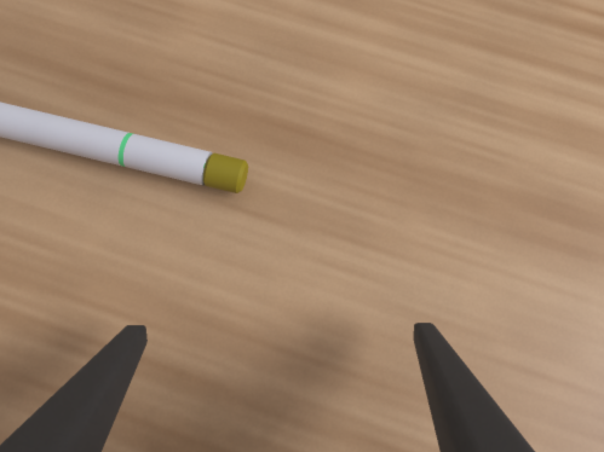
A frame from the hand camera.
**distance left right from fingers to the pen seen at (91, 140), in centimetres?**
left by 5.9 cm

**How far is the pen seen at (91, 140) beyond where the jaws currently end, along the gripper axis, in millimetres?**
roughly 42 mm

